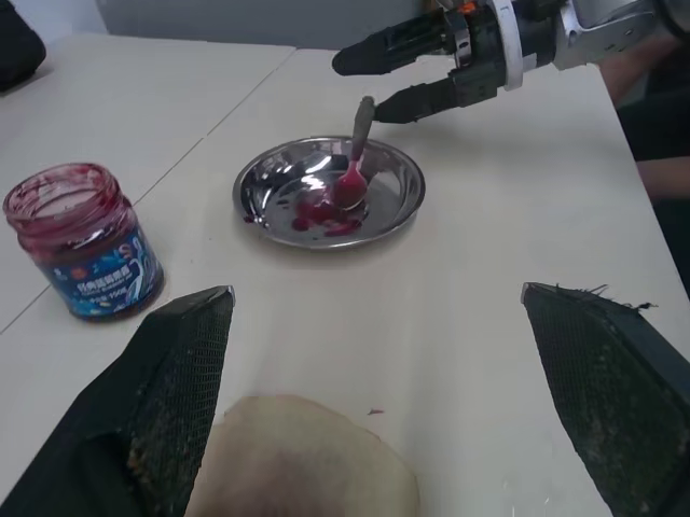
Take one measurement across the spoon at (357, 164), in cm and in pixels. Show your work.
True size ≈ 7.5 cm
Edges: (344, 209), (375, 108)
Size in pixels = √((375 − 344)² + (209 − 108)²) = 106 px
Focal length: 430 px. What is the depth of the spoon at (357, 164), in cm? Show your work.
Distance from the camera = focal length × true size / size in pixels = 430 × 7.5 / 106 = 30.4 cm
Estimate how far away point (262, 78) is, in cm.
51.5
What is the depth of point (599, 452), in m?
0.07
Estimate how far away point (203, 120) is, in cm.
44.1
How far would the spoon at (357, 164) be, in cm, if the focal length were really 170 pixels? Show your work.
Distance from the camera = focal length × true size / size in pixels = 170 × 7.5 / 106 = 12.0 cm
